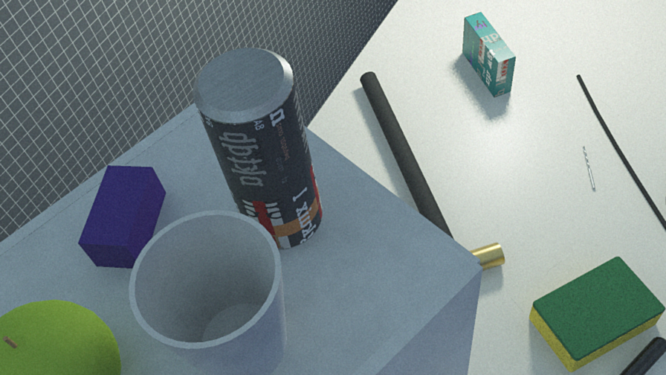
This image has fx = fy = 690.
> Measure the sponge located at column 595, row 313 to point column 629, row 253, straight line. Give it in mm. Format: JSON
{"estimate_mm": 118}
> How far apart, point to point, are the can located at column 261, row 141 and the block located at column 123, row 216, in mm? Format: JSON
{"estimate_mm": 136}
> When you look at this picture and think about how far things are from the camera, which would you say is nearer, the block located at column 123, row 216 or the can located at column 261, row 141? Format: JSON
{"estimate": "can"}
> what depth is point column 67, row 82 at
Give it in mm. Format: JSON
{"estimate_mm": 903}
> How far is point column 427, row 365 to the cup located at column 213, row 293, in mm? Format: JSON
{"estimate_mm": 157}
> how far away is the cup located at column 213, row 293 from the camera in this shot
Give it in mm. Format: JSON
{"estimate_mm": 410}
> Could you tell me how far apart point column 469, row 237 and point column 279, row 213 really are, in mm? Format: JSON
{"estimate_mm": 469}
